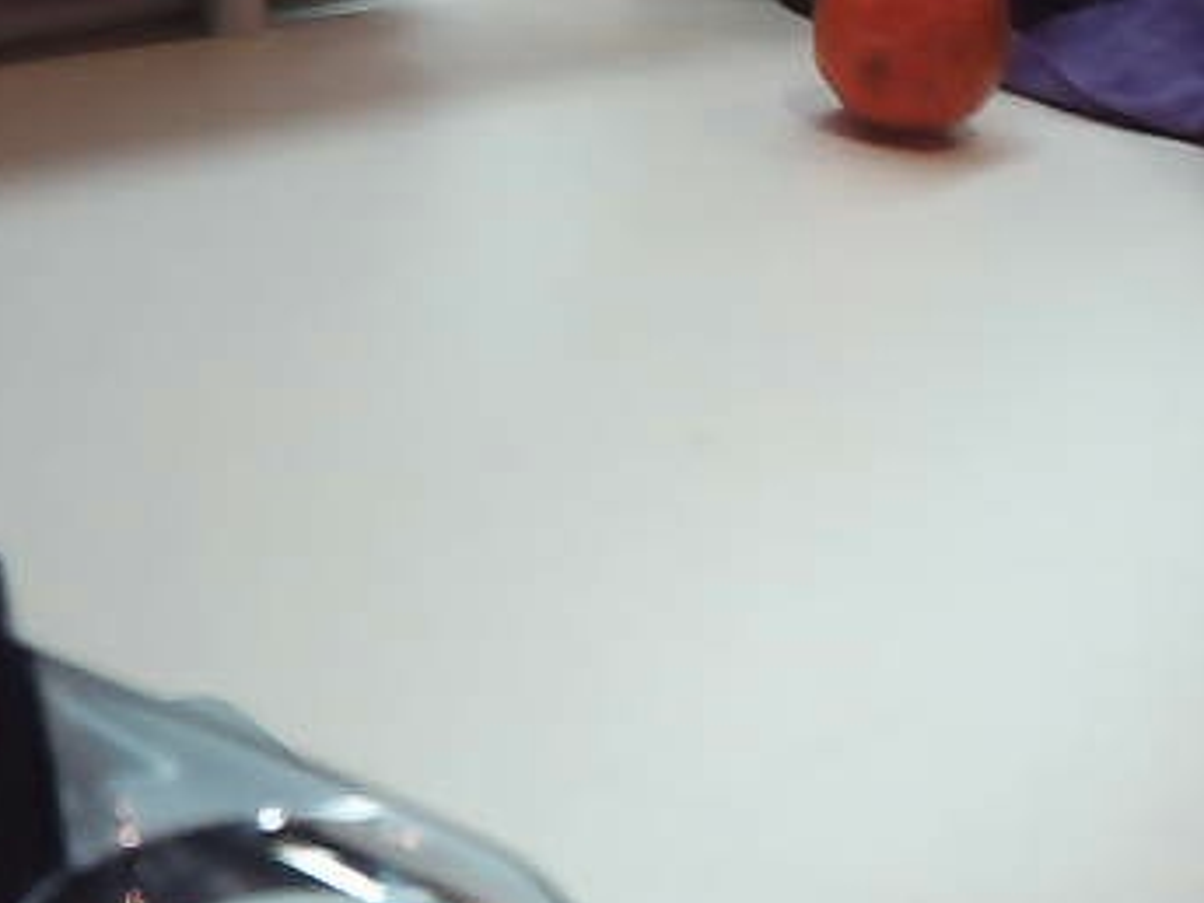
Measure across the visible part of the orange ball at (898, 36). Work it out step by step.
Actual size: about 7.5 cm
Edge pixels: (813, 36), (1009, 36)
Size in the image = 1009 - 813 = 196 px
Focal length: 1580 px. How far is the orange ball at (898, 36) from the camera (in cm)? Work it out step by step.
Distance from the camera = focal length * actual size / size in the image = 1580 * 7.5 / 196 = 60.5 cm
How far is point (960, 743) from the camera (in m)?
0.311
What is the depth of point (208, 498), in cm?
34.9
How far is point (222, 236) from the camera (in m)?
0.468
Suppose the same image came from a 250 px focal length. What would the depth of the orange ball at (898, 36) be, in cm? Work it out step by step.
Distance from the camera = focal length * actual size / size in the image = 250 * 7.5 / 196 = 9.6 cm
